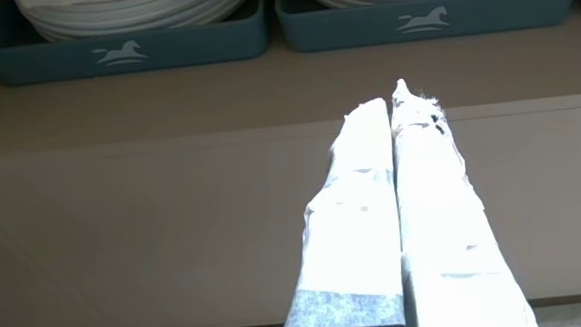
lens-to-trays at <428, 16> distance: 43.7 cm
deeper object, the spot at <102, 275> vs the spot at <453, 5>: The spot at <102, 275>
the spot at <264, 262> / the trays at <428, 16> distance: 29.7 cm
